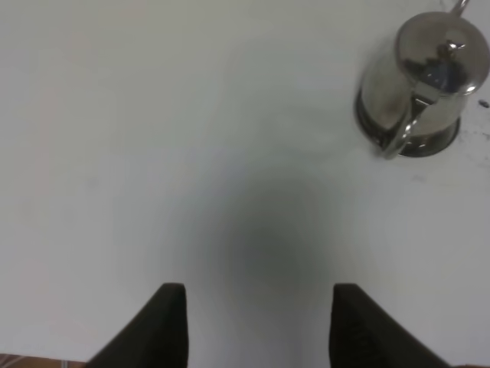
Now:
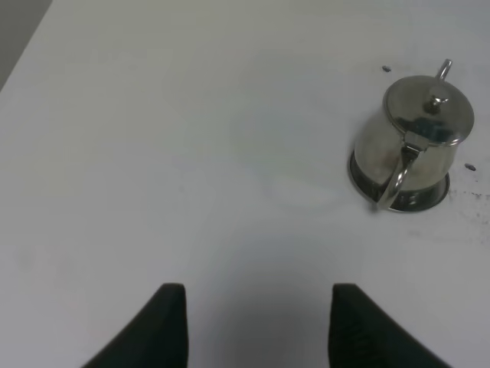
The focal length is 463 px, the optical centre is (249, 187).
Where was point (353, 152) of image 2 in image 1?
[360, 90]
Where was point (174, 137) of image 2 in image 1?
[172, 76]
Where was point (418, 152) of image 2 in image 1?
[428, 105]
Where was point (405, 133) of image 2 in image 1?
[416, 83]
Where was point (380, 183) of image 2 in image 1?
[387, 128]
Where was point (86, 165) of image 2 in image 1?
[83, 110]
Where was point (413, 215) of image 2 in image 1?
[422, 159]
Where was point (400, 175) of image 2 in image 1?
[408, 127]
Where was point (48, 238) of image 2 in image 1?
[52, 189]
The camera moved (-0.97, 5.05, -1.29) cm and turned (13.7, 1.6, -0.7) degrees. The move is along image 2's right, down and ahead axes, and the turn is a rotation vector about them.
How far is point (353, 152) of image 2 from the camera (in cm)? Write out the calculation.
Same point in image 1: (360, 90)
Lens distortion: small
Without the rotation = (360, 90) rotated by (-13.7, -1.6, 0.7) degrees = (345, 204)
Disparity in y = 204 - 152 = 52 px
Pixels from centre = 204 - 187 = 17 px
Depth = (focal length × move down - pixels from centre × move ahead) / disparity = (463 × 5.05 - 17 × (-1.29)) / 52 = (2338.15 - (-21.93)) / 52 = 2360.08 / 52 = 45.4 cm
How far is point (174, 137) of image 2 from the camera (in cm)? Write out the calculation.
Same point in image 1: (172, 76)
Lens distortion: small
Without the rotation = (172, 76) rotated by (-13.7, -1.6, 0.7) degrees = (162, 188)
Disparity in y = 188 - 137 = 51 px
Pixels from centre = 188 - 187 = 1 px
Depth = (focal length × move down - pixels from centre × move ahead) / disparity = (463 × 5.05 - 1 × (-1.29)) / 51 = (2338.15 - (-1.29)) / 51 = 2339.44 / 51 = 45.9 cm
